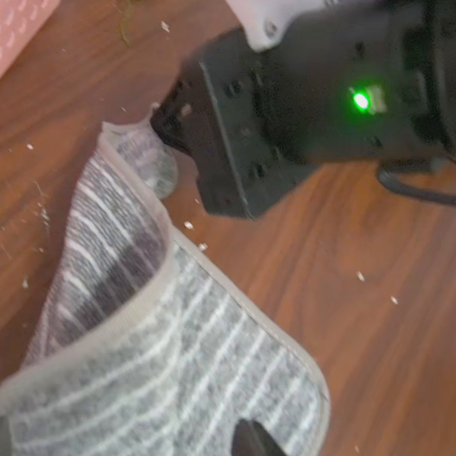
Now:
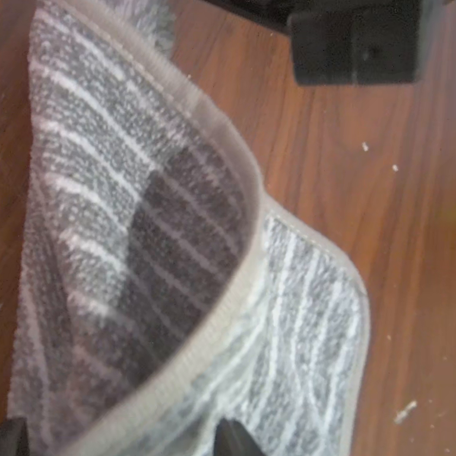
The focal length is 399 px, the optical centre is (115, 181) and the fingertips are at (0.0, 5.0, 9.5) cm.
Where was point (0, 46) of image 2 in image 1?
[65, 172]
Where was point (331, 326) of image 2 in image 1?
[285, 414]
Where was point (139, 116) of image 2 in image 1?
[131, 218]
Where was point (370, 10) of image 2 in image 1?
[220, 180]
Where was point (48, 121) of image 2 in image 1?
[74, 211]
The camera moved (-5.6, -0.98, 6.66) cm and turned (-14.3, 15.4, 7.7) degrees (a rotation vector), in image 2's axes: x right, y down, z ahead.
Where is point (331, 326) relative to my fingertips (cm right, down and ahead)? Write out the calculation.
Match in image 1: (285, 414)
Lens distortion: small
Corrected for the turn = (285, 414) rotated by (14.3, -15.4, -7.7) degrees = (177, 270)
Shift in x = 177 - 331 = -154 px
Pixels from centre = 177 - 115 = 62 px
Depth = (focal length * move right - pixels from centre * move ahead) / shift = (399 * (-5.6) - 62 * 6.66) / (-154) = (-2234.4 - 412.92) / (-154) = -2647.32 / (-154) = 17.2 cm
Right of the camera: about 9.4 cm
Down from the camera: about 5.8 cm
Offset = (right, down, depth) - fingertips = (9.4, 5.8, 17.2) - (0.0, 5.0, 9.5) = (9.4, 0.8, 7.7) cm
Between the fingers? no
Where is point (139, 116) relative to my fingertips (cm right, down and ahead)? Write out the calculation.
Match in image 1: (131, 218)
Lens distortion: small
Corrected for the turn = (131, 218) rotated by (14.3, -15.4, -7.7) degrees = (20, 122)
Shift in x = 20 - 139 = -119 px
Pixels from centre = 20 - 115 = -95 px
Depth = (focal length * move right - pixels from centre * move ahead) / shift = (399 * (-5.6) - (-95) * 6.66) / (-119) = (-2234.4 - (-632.7)) / (-119) = -1601.7 / (-119) = 13.5 cm
Right of the camera: about 0.8 cm
Down from the camera: about -2.0 cm
Offset = (right, down, depth) - fingertips = (0.8, -2.0, 13.5) - (0.0, 5.0, 9.5) = (0.8, -7.0, 4.0) cm
Between the fingers? no
